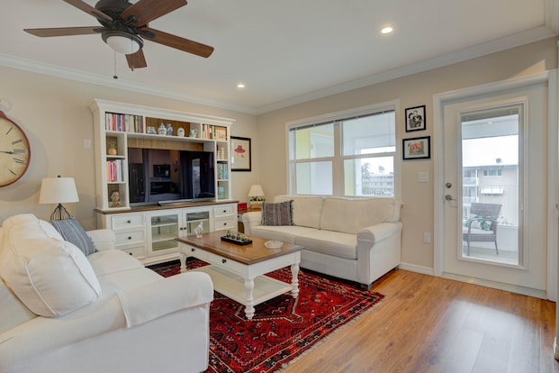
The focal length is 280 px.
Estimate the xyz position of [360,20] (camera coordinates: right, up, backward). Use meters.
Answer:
(0.69, 1.40, -2.36)

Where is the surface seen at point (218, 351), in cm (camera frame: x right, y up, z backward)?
(-41, -112, -191)

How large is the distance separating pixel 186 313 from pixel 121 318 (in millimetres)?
325

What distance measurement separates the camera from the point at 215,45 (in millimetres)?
2771

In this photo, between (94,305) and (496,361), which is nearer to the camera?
(94,305)

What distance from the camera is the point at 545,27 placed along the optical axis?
2483mm

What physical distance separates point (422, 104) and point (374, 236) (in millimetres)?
1696

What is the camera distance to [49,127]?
326cm

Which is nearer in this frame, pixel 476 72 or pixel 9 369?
pixel 9 369

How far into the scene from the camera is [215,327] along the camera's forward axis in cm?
221

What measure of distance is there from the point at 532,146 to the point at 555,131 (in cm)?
20

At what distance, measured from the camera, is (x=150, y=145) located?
158 inches

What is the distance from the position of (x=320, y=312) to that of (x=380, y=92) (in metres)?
2.79

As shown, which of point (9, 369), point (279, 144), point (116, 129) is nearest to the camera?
point (9, 369)

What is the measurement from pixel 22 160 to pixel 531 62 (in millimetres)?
5238

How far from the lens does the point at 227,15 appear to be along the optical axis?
2279 millimetres

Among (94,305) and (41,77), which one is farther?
(41,77)

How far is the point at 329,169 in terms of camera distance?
436 cm

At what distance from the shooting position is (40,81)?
10.5 ft

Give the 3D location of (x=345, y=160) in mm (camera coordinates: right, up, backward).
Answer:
(972, 379, -4136)

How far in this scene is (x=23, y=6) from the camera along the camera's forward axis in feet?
6.86

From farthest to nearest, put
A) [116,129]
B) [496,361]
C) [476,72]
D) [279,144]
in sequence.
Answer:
1. [279,144]
2. [116,129]
3. [476,72]
4. [496,361]

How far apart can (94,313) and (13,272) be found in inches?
13.3
